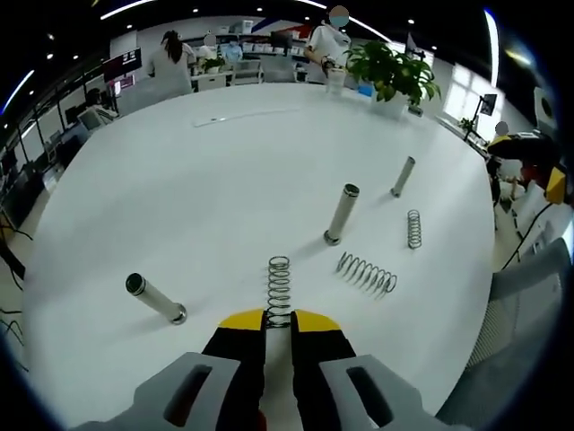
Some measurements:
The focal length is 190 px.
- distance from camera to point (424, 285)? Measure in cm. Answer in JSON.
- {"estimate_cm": 14.0}
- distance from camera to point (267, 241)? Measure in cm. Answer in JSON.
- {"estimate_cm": 16.4}
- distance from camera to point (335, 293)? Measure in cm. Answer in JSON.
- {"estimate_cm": 13.6}
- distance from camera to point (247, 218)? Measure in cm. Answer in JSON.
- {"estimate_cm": 18.0}
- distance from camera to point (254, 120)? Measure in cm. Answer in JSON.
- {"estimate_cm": 37.0}
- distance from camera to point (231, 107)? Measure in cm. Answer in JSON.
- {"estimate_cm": 45.4}
